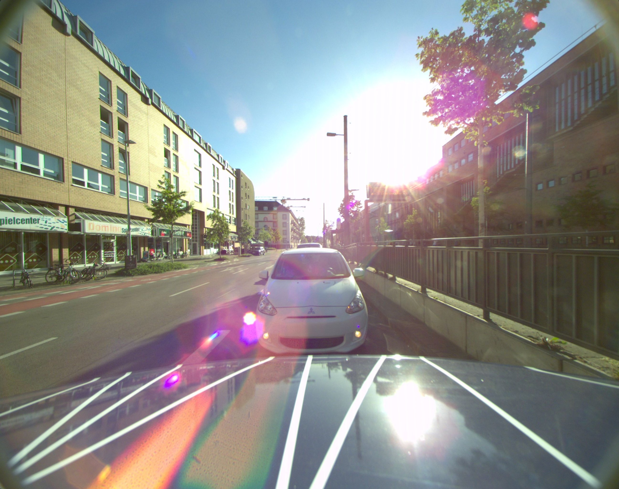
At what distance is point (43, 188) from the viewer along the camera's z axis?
1413cm

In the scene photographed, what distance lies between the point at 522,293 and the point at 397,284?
3411 millimetres

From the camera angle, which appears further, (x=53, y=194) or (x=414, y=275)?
(x=53, y=194)

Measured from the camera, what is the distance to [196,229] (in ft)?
118

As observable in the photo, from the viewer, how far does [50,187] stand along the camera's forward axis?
14486mm

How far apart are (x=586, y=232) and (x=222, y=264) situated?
118 ft

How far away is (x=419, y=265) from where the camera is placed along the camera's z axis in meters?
3.99

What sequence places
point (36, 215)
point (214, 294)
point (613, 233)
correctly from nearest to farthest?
point (214, 294) → point (36, 215) → point (613, 233)

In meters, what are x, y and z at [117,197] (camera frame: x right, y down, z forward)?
(-17.36, -4.46, 19.49)

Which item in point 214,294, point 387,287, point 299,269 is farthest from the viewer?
point 214,294

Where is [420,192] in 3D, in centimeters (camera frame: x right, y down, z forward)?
(2705, -1338, 5347)

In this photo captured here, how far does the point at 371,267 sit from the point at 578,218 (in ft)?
79.8

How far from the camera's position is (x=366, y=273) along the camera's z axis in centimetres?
769

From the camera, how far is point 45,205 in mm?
14954

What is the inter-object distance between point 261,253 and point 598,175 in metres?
42.4

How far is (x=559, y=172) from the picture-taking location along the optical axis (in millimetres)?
23588

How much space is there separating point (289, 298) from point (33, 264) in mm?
21136

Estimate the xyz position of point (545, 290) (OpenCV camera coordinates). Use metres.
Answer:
(2.00, 0.38, 1.86)

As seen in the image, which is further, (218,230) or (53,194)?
(218,230)

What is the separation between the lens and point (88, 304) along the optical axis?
23.5 ft

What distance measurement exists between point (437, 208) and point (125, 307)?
51352 millimetres

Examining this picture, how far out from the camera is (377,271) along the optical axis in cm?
638

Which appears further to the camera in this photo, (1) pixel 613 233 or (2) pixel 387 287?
(1) pixel 613 233
